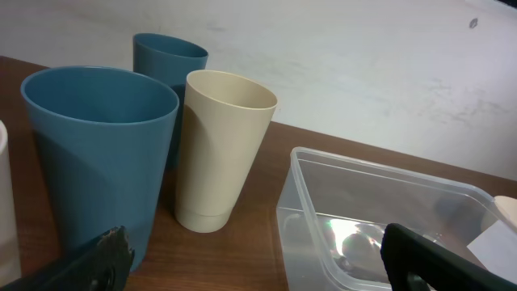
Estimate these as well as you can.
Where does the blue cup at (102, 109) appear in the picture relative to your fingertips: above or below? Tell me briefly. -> In the picture, the blue cup at (102, 109) is above the fingertips.
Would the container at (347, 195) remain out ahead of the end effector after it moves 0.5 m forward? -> No
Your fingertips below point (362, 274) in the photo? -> No.
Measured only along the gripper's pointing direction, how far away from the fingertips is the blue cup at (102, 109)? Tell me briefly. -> Roughly 0.132 m ahead of the tips.
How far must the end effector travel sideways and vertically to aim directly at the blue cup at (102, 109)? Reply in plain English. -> Needs 0.127 m left and 0.006 m up to point at the blue cup at (102, 109).
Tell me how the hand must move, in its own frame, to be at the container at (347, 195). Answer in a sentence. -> In the end effector's own frame, reaching the container at (347, 195) takes a move of 0.126 m right, 0.155 m down and 0.235 m forward.
